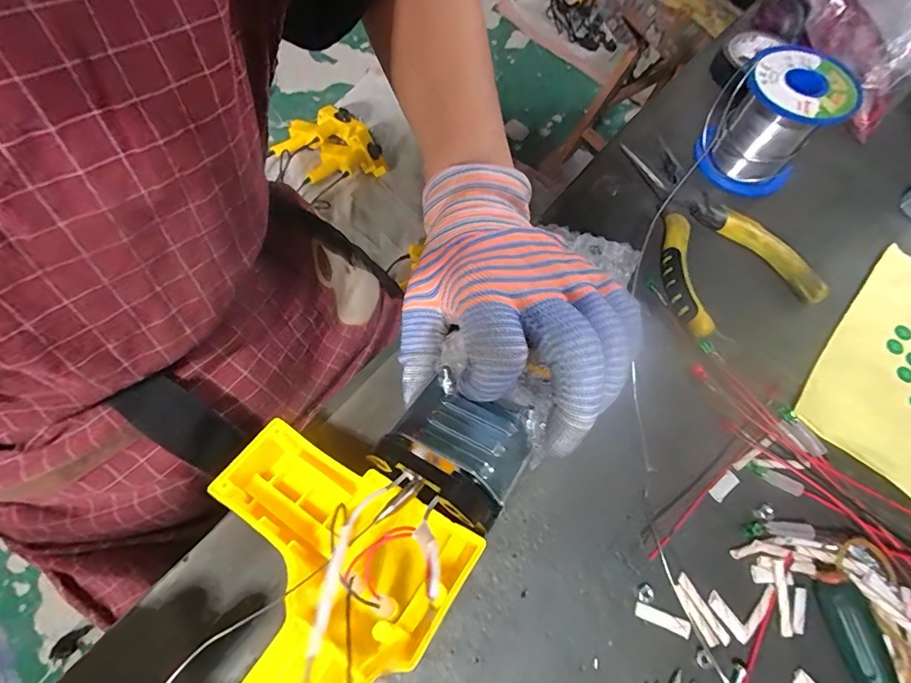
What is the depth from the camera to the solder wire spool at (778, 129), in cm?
29.4
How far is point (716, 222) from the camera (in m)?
0.277
